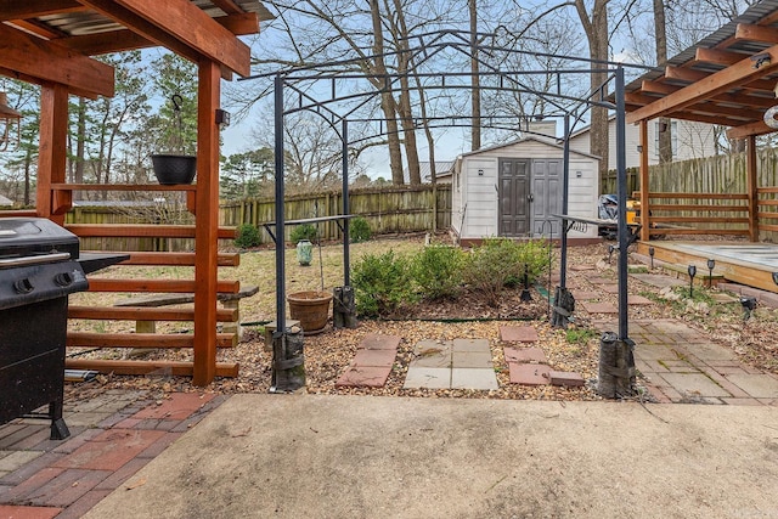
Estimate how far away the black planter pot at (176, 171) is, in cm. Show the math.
Endpoints: (153, 169), (196, 169)
True span ≈ 26.3 cm
Apparent span = 196 − 153 = 43 px
Focal length ≈ 440 px
Depth = focal length × true span / apparent span = 440 × 26.3 / 43 = 269.1 cm
